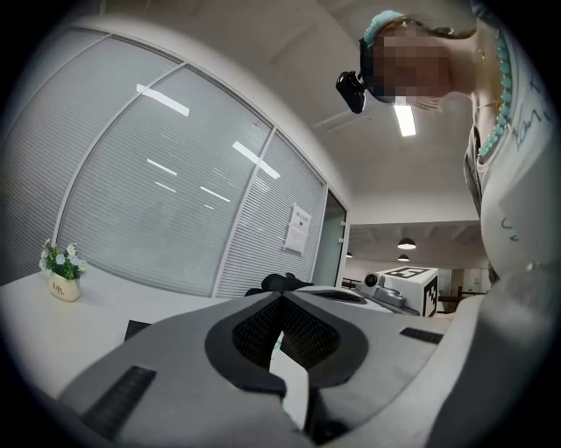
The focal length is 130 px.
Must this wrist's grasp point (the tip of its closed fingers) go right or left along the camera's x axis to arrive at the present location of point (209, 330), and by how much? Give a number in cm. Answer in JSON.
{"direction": "left", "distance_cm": 4.2}

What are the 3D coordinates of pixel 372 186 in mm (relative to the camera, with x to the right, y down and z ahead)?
(2018, -844, 2543)

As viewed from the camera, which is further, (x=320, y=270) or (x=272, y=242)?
(x=320, y=270)

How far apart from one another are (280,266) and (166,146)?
1.34m

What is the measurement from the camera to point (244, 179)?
1.03 m

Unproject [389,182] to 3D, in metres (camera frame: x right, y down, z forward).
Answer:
(2.341, -0.916, 2.317)

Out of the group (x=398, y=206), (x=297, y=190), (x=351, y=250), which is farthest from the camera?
(x=351, y=250)

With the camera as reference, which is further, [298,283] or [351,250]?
[351,250]

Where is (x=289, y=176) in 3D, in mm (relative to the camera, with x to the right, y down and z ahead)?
(97, -533, 1402)

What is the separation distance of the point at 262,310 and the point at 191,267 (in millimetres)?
894

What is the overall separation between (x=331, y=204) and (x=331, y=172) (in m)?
0.58

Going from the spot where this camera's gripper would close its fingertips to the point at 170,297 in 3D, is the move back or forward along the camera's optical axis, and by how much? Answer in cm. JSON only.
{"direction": "forward", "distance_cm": 44.8}

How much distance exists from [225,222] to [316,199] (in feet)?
4.11

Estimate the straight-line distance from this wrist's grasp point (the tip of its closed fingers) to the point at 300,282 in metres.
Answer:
0.81

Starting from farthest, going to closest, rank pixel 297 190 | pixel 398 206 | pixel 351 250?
pixel 351 250 → pixel 398 206 → pixel 297 190

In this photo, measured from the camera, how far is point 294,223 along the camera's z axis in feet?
4.60

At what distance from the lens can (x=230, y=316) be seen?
6.6 cm

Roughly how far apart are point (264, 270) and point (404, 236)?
4337 mm

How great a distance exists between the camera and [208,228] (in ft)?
2.73

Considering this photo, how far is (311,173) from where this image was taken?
5.601 feet

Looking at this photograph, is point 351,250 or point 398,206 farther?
point 351,250

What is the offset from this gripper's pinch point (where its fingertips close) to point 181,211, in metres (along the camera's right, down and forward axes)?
(-0.630, -0.138, 0.611)

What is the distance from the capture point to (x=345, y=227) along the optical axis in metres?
2.46

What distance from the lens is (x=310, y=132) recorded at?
5.747ft

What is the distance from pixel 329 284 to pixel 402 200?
85.65 inches

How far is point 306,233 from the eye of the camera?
152.3 cm

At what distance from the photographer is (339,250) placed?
234.6 centimetres
